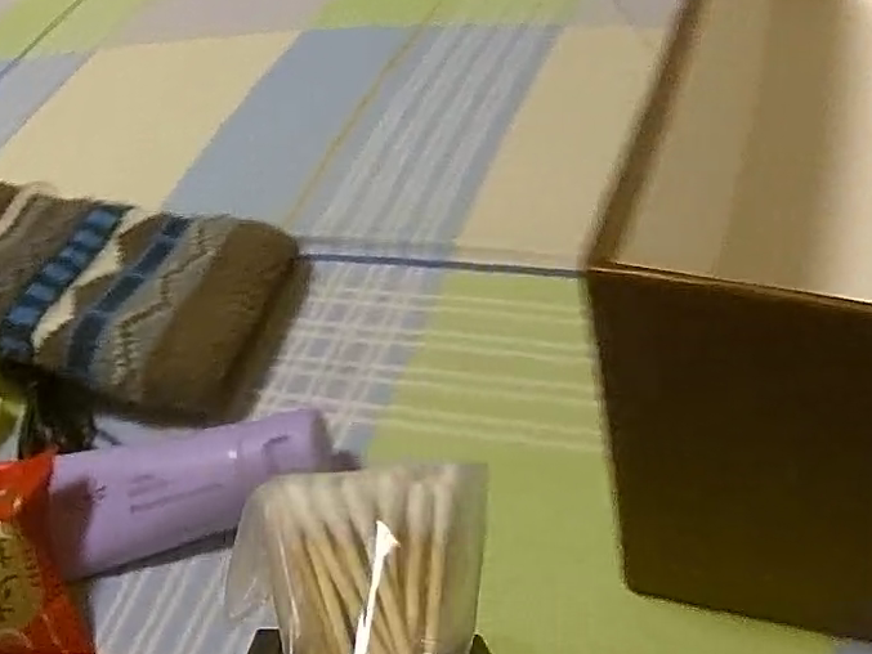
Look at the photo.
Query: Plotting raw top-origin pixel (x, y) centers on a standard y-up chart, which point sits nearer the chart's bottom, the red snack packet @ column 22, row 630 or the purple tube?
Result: The purple tube.
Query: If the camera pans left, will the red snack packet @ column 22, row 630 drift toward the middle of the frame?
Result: Yes.
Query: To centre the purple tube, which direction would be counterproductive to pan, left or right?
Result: Right.
